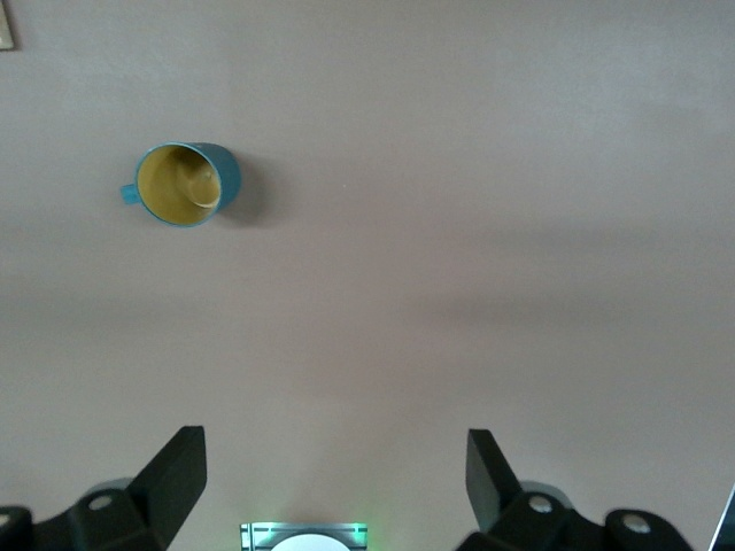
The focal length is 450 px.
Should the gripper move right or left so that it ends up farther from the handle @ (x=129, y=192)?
right
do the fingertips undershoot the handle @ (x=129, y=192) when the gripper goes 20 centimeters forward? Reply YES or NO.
YES
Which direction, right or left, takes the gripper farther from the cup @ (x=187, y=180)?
right
